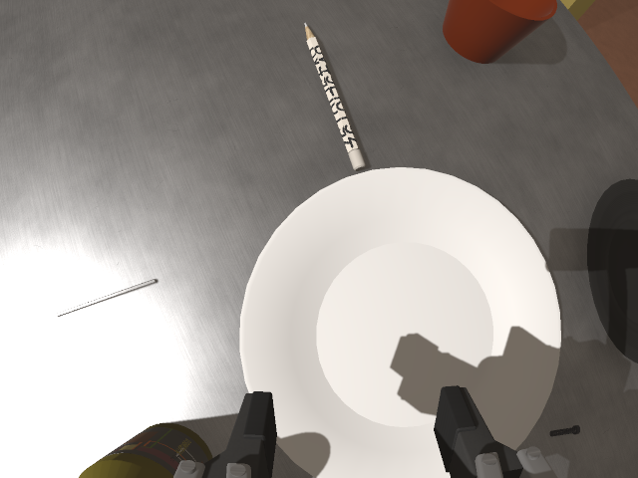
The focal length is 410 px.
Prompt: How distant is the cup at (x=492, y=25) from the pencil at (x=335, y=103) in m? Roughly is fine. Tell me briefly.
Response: Around 0.14m.

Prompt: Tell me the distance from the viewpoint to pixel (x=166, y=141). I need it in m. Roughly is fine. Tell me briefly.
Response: The camera is 0.29m from pixel (x=166, y=141).

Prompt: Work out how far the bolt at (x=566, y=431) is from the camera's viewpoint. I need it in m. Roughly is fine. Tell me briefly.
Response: The depth is 0.26m.

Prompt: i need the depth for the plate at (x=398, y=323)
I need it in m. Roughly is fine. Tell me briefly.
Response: Close to 0.27m.

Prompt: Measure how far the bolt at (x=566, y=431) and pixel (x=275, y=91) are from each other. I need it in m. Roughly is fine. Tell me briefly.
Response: Straight line: 0.35m.

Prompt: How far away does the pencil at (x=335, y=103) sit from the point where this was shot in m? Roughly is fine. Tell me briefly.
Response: Looks like 0.30m.

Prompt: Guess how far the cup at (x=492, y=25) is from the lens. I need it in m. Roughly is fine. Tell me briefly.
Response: 0.27m from the camera.

